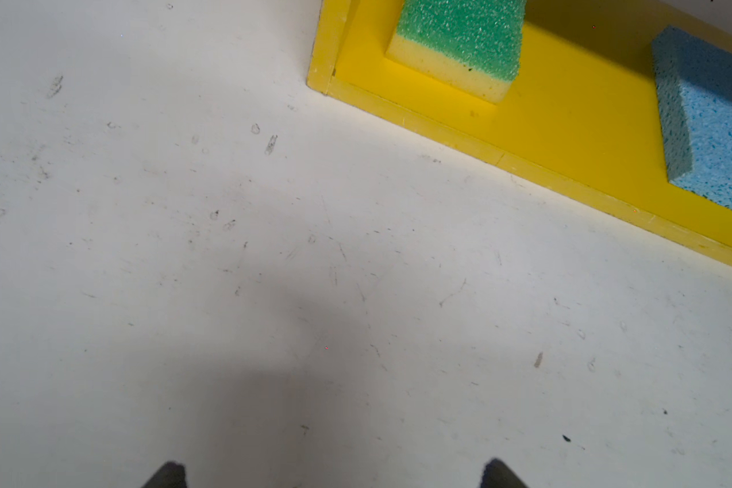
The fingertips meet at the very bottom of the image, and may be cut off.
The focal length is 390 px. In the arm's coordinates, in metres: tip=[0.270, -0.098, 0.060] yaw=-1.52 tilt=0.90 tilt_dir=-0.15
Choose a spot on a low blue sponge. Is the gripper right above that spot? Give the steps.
Low blue sponge: pixel (725, 146)
Spot straight below the gripper: (295, 463)
Error right in the image ≈ 0.242 m
Error up in the image ≈ 0.153 m
Image right, in the arm's axes = (cos(yaw), sin(yaw)) = (cos(-1.52), sin(-1.52)) = (0.051, -0.999)
Image up, in the arm's axes = (-sin(yaw), cos(yaw)) = (0.999, 0.051)
Move = error right × image right + error up × image up = 0.242 × (0.051, -0.999) + 0.153 × (0.999, 0.051) = (0.165, -0.234) m
Goal = tip + move = (0.270, -0.098) + (0.165, -0.234) = (0.435, -0.332) m
Length of the move = √(0.165² + (-0.234)²) = 0.286 m
Lined up (within 0.02 m)? 0.286 ≥ 0.02, so no
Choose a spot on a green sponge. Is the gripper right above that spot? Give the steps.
Green sponge: pixel (457, 36)
Spot straight below the gripper: (295, 463)
Error right in the image ≈ 0.071 m
Error up in the image ≈ 0.185 m
Image right, in the arm's axes = (cos(yaw), sin(yaw)) = (cos(-1.52), sin(-1.52)) = (0.051, -0.999)
Image up, in the arm's axes = (-sin(yaw), cos(yaw)) = (0.999, 0.051)
Move = error right × image right + error up × image up = 0.071 × (0.051, -0.999) + 0.185 × (0.999, 0.051) = (0.188, -0.061) m
Goal = tip + move = (0.270, -0.098) + (0.188, -0.061) = (0.458, -0.159) m
Length of the move = √(0.188² + (-0.061)²) = 0.198 m
Lined up (within 0.02 m)? 0.198 ≥ 0.02, so no
